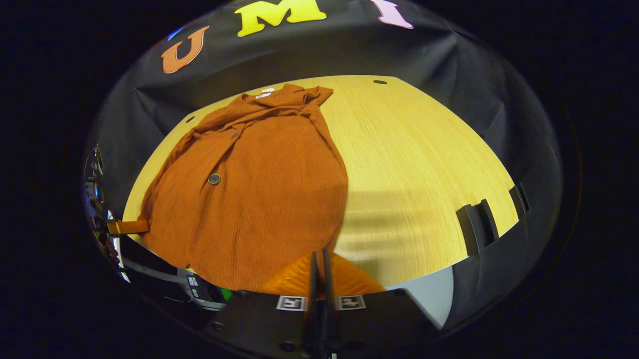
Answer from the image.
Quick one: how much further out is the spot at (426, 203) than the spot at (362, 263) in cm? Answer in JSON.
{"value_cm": 2.9}
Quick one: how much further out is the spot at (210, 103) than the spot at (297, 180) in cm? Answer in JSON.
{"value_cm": 37.3}
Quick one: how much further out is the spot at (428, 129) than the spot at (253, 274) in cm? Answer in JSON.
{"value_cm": 12.1}
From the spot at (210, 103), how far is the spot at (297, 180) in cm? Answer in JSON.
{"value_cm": 79.3}
